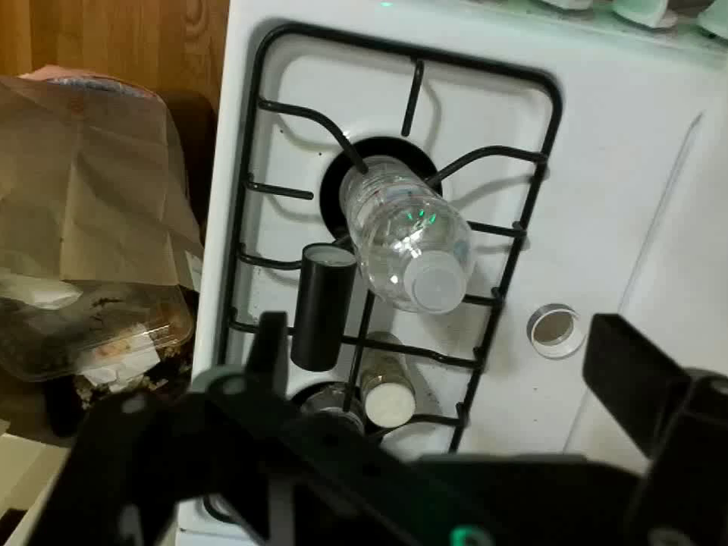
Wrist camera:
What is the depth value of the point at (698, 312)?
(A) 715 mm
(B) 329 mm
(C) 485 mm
C
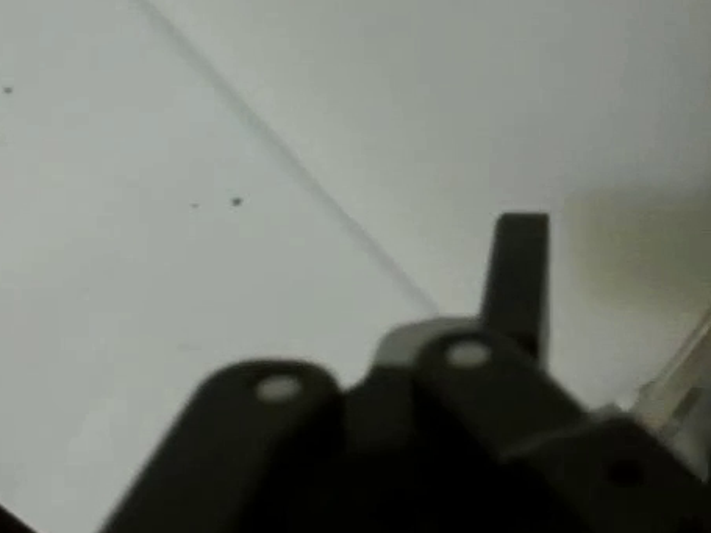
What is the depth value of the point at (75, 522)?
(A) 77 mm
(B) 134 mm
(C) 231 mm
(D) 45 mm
C
